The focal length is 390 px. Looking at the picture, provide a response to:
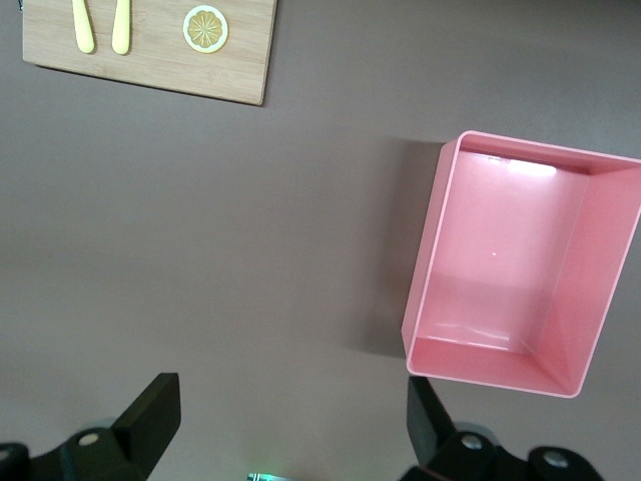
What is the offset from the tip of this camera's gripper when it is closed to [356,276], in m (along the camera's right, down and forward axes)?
(0.061, -0.008, 0.432)

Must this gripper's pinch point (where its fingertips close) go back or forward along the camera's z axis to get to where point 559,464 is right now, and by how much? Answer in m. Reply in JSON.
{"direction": "back", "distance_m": 0.071}

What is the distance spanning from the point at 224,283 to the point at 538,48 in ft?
1.833

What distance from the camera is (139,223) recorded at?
587 mm

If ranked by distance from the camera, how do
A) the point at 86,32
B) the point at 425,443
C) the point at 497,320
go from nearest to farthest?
the point at 425,443 < the point at 86,32 < the point at 497,320

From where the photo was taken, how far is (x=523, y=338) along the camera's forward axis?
1.993 ft

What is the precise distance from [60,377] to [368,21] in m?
0.737

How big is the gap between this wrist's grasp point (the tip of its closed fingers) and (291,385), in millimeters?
508

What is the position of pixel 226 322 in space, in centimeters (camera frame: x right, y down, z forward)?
(-15.3, 12.8, 61.7)

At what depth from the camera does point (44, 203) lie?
1.913 ft

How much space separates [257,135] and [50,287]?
0.412 metres

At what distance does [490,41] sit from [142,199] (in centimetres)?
54.3

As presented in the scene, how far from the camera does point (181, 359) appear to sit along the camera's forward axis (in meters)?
0.633

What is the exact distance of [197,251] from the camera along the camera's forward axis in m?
0.593

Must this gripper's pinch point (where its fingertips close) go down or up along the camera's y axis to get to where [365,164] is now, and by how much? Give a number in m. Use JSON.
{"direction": "up", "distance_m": 0.171}

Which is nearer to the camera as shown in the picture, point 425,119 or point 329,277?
point 425,119

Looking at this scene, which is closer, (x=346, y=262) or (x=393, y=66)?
(x=393, y=66)

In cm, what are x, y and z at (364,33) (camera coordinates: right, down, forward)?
(5.6, -28.3, 52.3)

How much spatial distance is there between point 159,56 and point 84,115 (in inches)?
5.65

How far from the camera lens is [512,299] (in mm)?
595

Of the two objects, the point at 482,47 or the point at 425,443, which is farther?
the point at 482,47

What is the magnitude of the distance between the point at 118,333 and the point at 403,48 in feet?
2.008

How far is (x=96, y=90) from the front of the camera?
0.547m

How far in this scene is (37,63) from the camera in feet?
1.739

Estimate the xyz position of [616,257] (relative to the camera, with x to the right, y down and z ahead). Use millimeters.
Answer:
(369, 19, 483)

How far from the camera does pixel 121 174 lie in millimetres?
571

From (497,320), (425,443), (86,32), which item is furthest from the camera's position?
(497,320)
